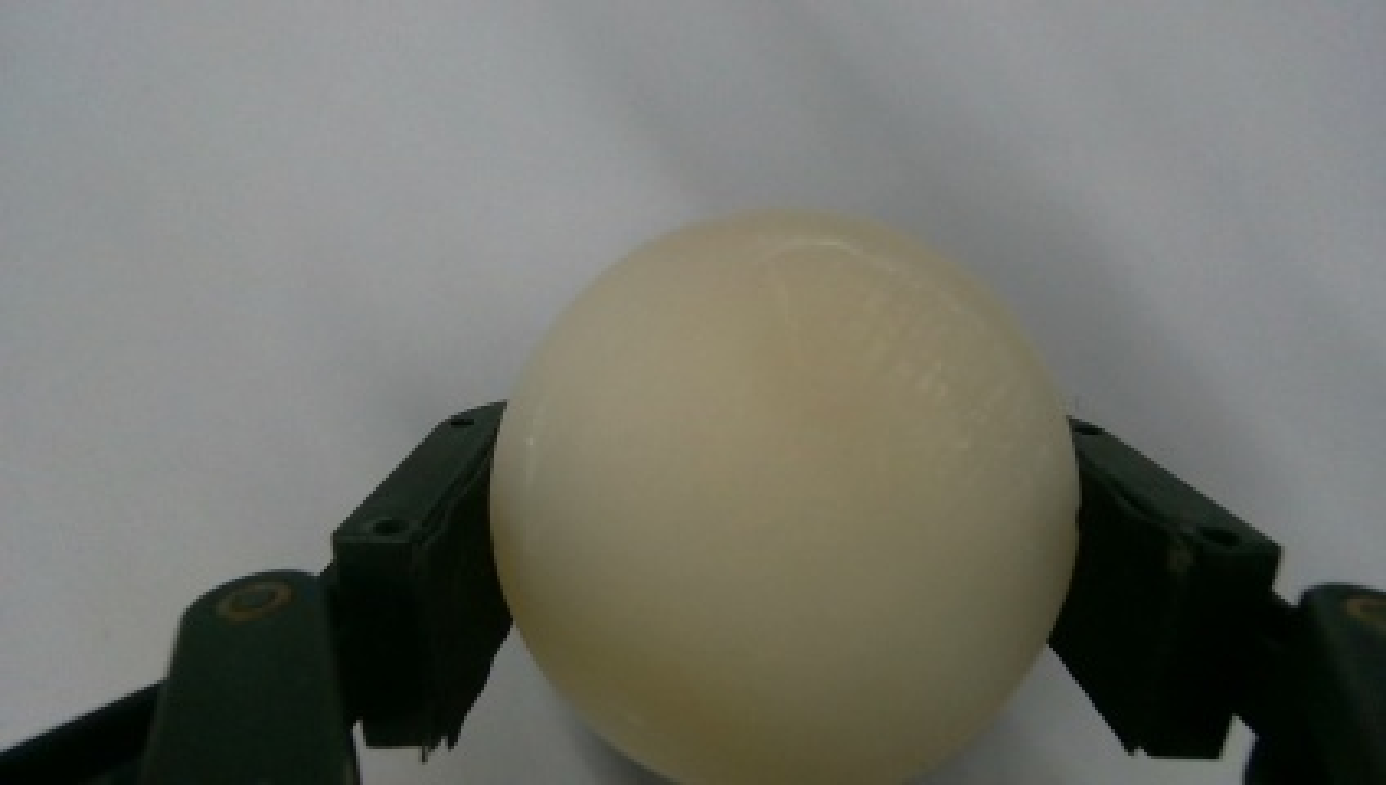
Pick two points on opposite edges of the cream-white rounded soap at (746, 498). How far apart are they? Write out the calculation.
Real size ≈ 6.3 cm
Endpoints: (495, 498), (1077, 498)
Size in pixels = 1077 − 495 = 582 px
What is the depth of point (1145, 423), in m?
0.123
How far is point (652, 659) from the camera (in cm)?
6.9
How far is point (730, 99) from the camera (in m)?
0.126
